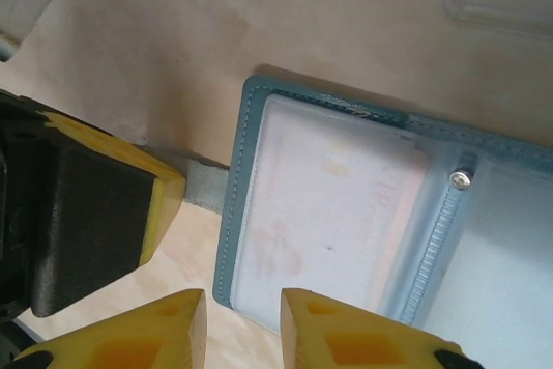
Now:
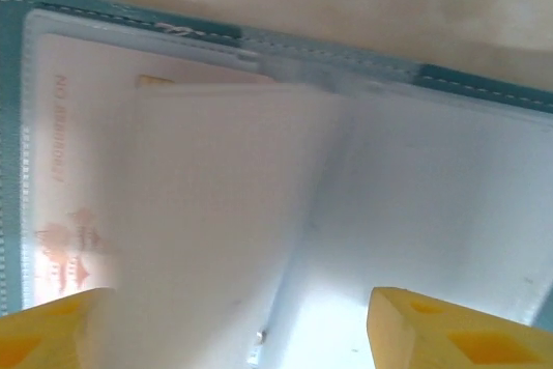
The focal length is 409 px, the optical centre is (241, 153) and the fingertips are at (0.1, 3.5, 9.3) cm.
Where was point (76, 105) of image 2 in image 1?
[286, 154]
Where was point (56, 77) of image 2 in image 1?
[277, 136]
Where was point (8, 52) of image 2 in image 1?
[254, 117]
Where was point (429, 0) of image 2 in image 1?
out of view
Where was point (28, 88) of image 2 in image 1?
[261, 140]
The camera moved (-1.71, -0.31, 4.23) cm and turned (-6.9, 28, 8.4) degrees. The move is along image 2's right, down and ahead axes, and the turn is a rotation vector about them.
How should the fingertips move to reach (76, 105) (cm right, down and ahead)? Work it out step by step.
Same point in image 1: (286, 154)
Lens distortion: small
Corrected for the turn = (286, 154) rotated by (6.9, -28, -8.4) degrees = (74, 111)
Disparity in y = 111 − 105 = 6 px, too small to triangulate
Depth by eye ≈ 9.4 cm
Right of the camera = (x − centre x) × depth ÷ focal length = (76 − 241) × 9.4 ÷ 409 = -3.8 cm
Down from the camera = (y − centre y) × depth ÷ focal length = (105 − 153) × 9.4 ÷ 409 = -1.1 cm
Offset = (right, down, depth) − fingertips = (-3.8, -1.1, 9.4) − (0.1, 3.5, 9.3) = (-3.9, -4.6, 0.1) cm
Between the fingers? no
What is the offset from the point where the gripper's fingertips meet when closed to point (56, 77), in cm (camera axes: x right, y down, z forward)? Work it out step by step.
Same point in image 1: (277, 136)
Lens distortion: small
Corrected for the turn = (277, 136) rotated by (6.9, -28, -8.4) degrees = (60, 92)
Disparity in y = 92 − 77 = 15 px
Pixels from centre = 92 − 153 = -61 px
Depth = (focal length × move down − pixels from centre × move ahead) ÷ disparity = (409 × (-0.31) − (-61) × 4.23) ÷ 15 = (-126.79 − (-258.03)) ÷ 15 = 131.24 ÷ 15 = 8.7 cm
Right of the camera = (x − centre x) × depth ÷ focal length = (56 − 241) × 8.7 ÷ 409 = -3.9 cm
Down from the camera = (y − centre y) × depth ÷ focal length = (77 − 153) × 8.7 ÷ 409 = -1.6 cm
Offset = (right, down, depth) − fingertips = (-3.9, -1.6, 8.7) − (0.1, 3.5, 9.3) = (-4.0, -5.1, -0.6) cm
Between the fingers? no
